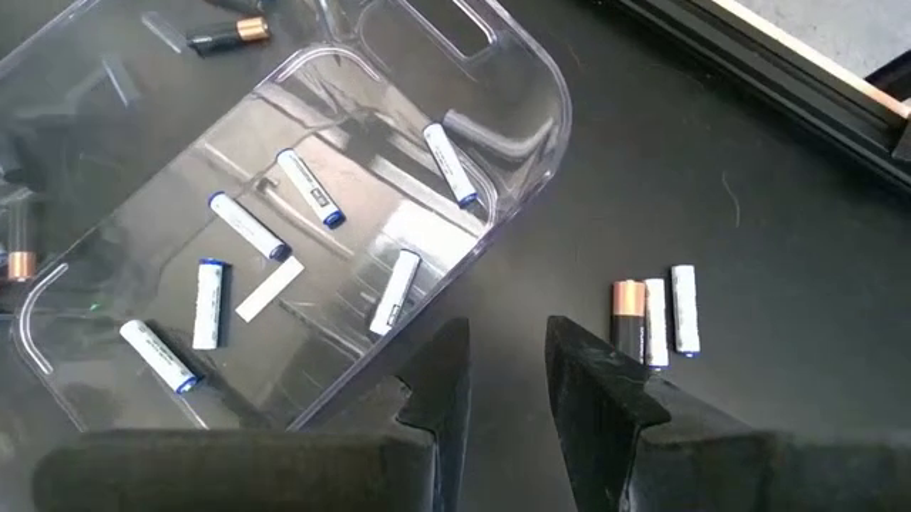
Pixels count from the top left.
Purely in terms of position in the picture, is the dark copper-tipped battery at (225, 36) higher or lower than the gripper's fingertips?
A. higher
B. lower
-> A
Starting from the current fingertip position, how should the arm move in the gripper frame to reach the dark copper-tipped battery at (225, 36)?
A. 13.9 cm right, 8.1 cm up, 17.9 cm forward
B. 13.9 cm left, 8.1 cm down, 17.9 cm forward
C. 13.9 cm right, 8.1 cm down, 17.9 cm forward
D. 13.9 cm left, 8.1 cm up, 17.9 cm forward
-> D
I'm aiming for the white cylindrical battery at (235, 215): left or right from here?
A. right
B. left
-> B
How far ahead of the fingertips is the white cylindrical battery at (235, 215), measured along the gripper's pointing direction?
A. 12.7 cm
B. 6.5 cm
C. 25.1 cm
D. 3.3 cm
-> A
